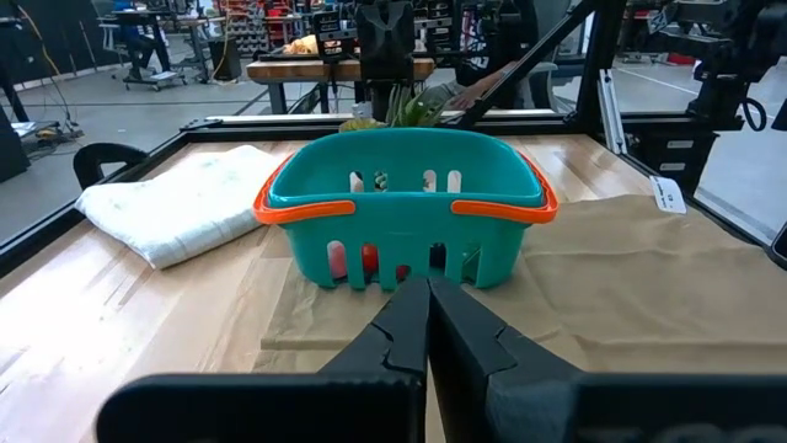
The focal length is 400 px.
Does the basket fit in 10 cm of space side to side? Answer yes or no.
no

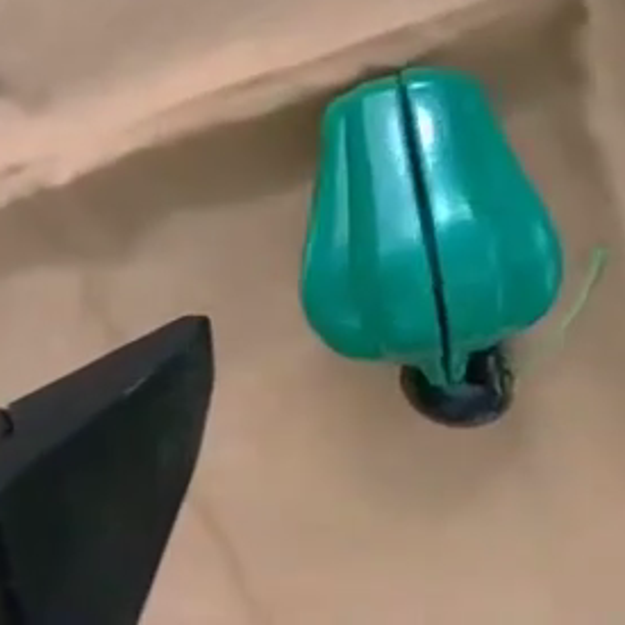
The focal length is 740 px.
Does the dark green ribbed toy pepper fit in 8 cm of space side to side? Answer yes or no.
yes

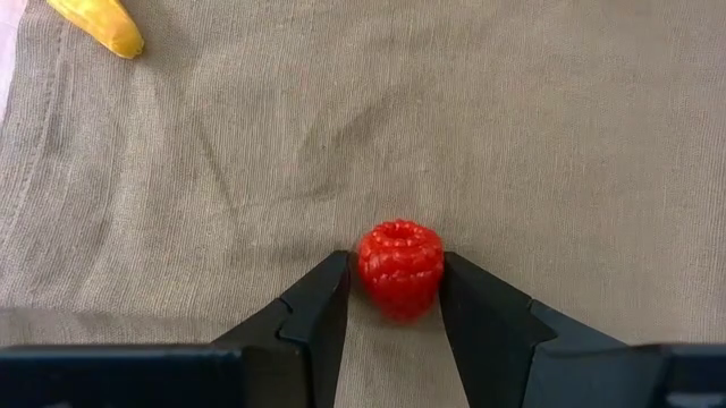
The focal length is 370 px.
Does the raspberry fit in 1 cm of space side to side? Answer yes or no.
no

